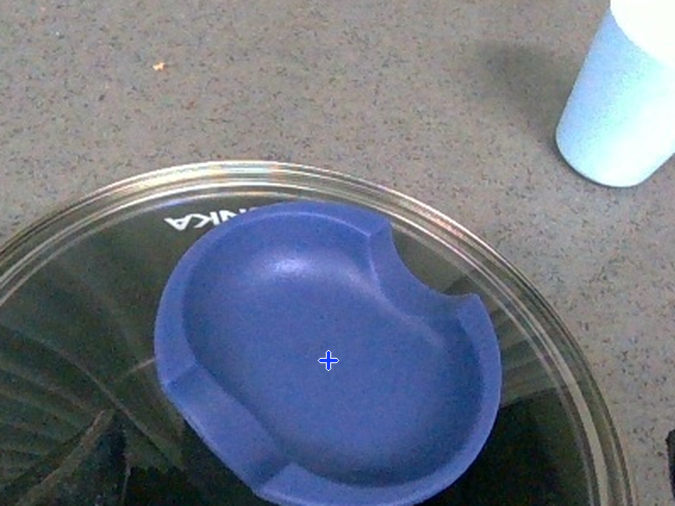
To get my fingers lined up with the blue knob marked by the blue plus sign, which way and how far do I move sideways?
Approximately 0.4 inches to the left.
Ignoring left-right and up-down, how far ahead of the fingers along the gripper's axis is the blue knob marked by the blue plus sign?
0.9 inches from the fingertips.
